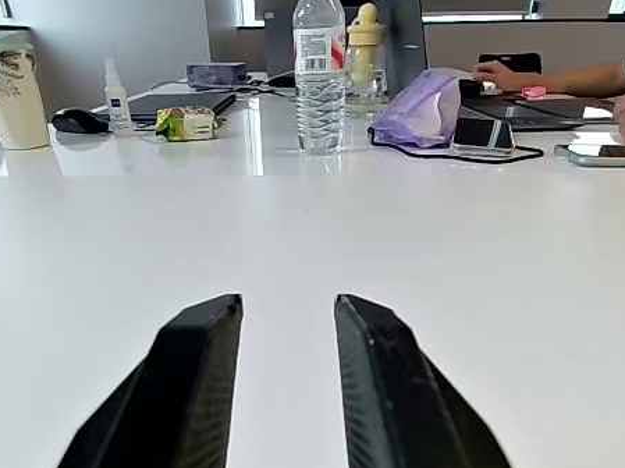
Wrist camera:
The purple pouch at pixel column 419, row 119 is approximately 10.9 centimeters in width.
